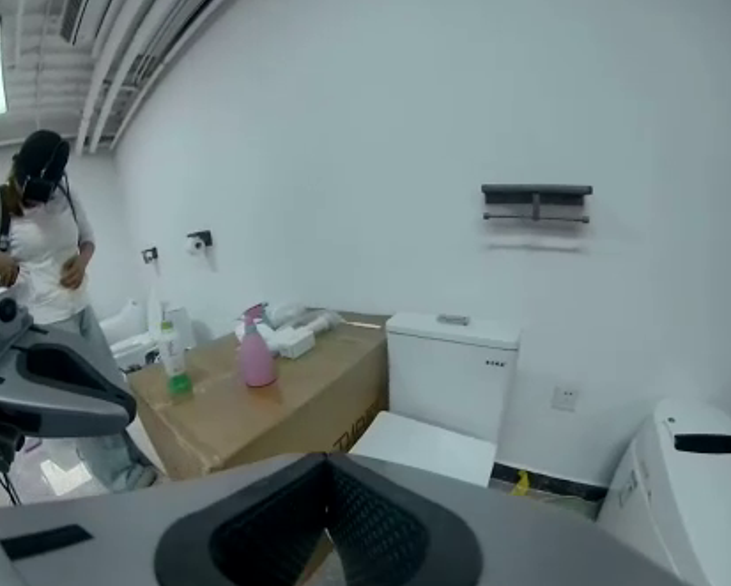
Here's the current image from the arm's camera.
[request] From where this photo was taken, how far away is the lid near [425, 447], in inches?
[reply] 26.1
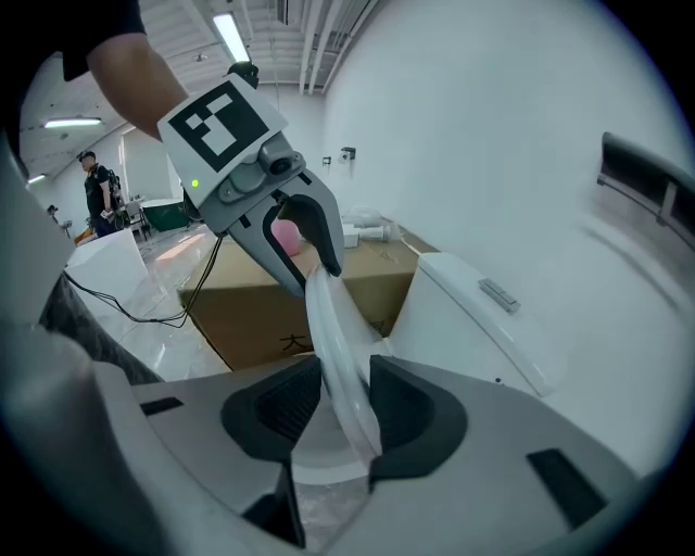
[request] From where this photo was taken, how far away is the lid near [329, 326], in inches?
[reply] 4.4
